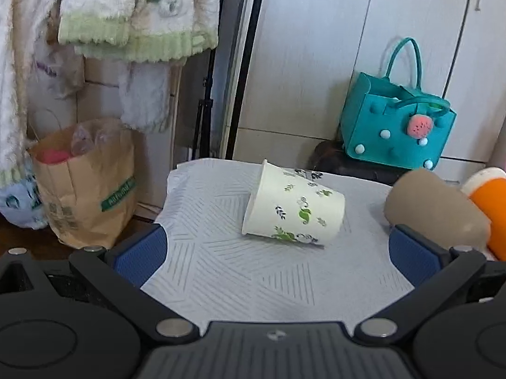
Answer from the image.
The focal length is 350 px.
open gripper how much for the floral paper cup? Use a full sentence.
The floral paper cup is approximately 8 cm in width.
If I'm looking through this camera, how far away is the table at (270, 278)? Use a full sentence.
The estimated depth of the table from the camera is 26 cm.
